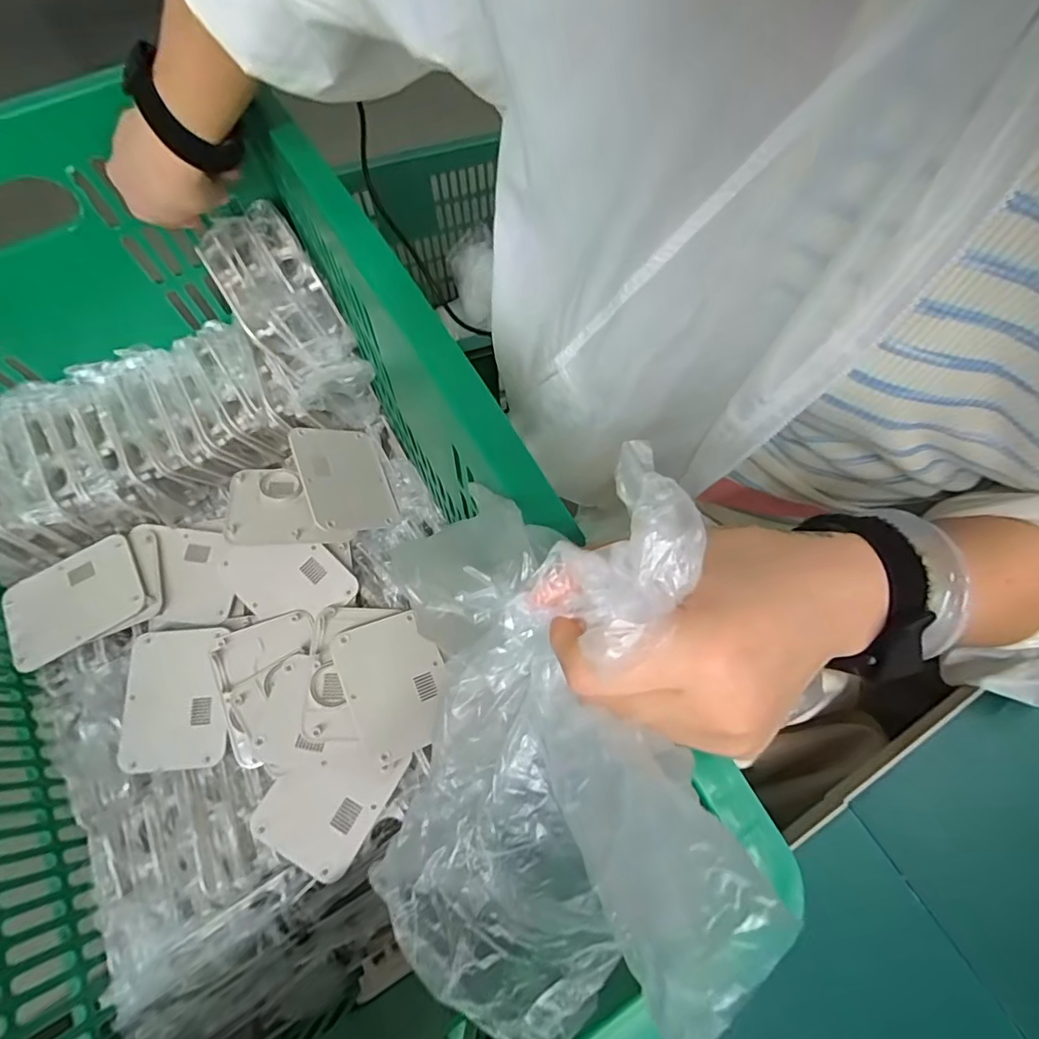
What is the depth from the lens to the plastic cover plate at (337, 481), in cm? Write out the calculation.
Opposite edges: (321, 428), (355, 534)
Physical size across the line of sight ≈ 12.0 cm
Apparent size = √((355 − 321)² + (534 − 428)²) = 111 px
Focal length ≈ 520 px
Depth = focal length × physical size ÷ apparent size = 520 × 12.0 ÷ 111 = 56.2 cm
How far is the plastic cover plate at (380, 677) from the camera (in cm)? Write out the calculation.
Opposite edges: (373, 621), (419, 749)
Physical size across the line of sight ≈ 12.9 cm
Apparent size = √((419 − 373)² + (749 − 621)²) = 136 px
Depth = focal length × physical size ÷ apparent size = 520 × 12.9 ÷ 136 = 49.3 cm
